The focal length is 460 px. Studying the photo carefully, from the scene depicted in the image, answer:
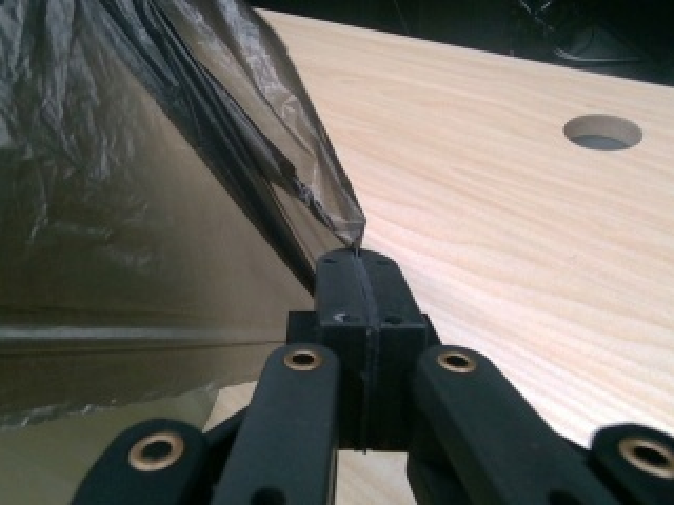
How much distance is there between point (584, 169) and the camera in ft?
1.037

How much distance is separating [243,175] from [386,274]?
0.049 m

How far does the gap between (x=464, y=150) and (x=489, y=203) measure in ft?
0.205

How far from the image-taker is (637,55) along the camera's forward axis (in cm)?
178.0

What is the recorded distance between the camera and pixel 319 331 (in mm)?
80

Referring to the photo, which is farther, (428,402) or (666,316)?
(666,316)

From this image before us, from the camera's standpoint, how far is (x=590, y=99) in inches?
14.78

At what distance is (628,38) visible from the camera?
170.2 centimetres

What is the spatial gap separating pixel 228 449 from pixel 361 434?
0.028 meters

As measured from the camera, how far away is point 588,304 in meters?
0.241

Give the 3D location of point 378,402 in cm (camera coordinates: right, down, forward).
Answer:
(0.7, 2.6, 8.0)

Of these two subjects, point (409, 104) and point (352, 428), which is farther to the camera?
point (409, 104)

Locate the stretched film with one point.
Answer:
(72, 179)

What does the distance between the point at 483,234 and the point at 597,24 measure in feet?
6.833

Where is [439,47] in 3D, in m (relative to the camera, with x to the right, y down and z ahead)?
(0.106, -0.214, 0.484)

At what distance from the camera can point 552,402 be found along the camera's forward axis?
0.208m

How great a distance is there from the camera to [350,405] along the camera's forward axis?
0.080 metres

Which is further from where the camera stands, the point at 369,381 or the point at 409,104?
the point at 409,104
